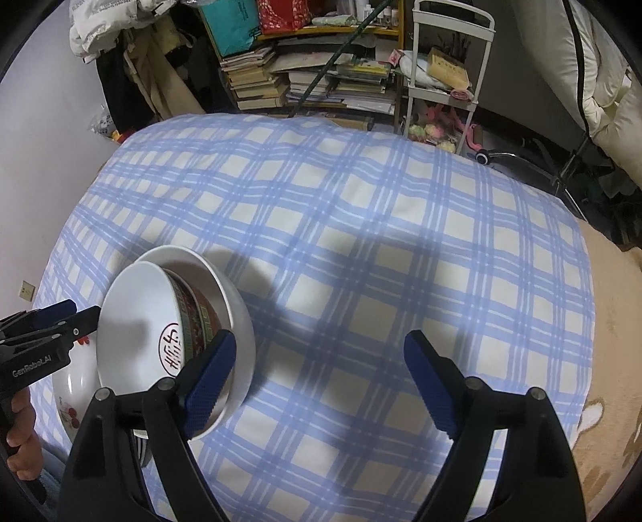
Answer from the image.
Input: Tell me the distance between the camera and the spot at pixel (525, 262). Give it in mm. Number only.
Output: 167
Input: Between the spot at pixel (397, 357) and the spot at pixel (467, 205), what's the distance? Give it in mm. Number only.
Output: 157
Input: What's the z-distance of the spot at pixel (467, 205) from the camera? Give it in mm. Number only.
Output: 203
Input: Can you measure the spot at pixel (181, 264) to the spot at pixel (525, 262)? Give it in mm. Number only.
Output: 285
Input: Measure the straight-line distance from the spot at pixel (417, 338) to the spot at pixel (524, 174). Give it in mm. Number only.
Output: 1034
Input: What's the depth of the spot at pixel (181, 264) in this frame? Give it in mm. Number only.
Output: 156
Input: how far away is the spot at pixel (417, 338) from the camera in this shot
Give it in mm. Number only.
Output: 101
